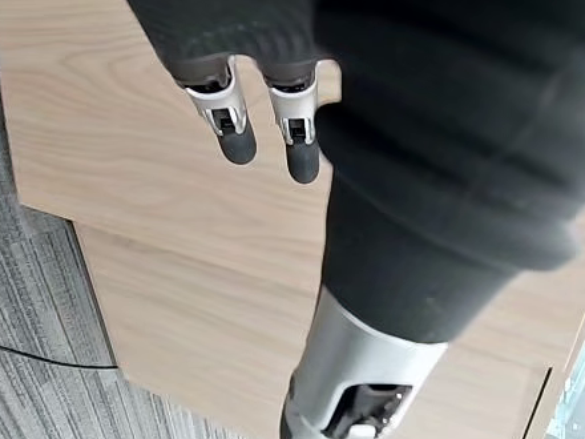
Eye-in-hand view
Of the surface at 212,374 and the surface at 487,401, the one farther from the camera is the surface at 212,374.
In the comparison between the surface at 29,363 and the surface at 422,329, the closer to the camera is the surface at 422,329.
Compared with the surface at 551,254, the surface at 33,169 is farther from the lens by sixty-nine centimetres.
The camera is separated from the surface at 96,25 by fifty-nine centimetres.
